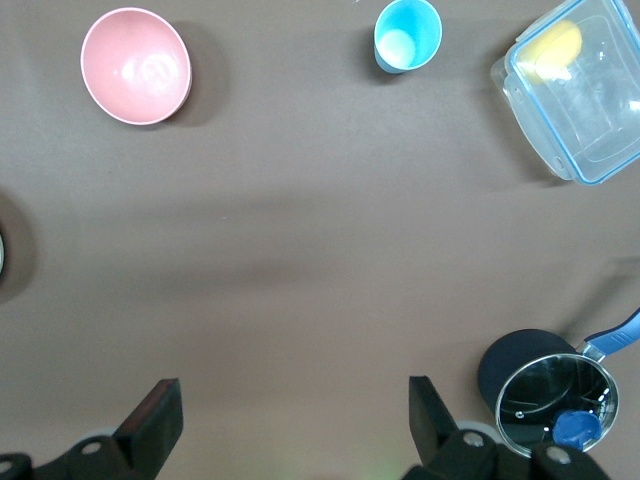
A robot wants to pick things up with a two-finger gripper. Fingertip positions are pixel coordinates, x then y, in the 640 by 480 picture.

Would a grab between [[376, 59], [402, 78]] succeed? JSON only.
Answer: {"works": false, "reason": "too_narrow"}

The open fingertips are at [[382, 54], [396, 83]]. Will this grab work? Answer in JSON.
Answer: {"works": false, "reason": "finger_hits_object"}

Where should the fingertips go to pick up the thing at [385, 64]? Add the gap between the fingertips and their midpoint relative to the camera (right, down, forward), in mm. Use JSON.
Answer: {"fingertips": [[381, 76], [392, 58]], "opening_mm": 26, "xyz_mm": [83, -225, 497]}

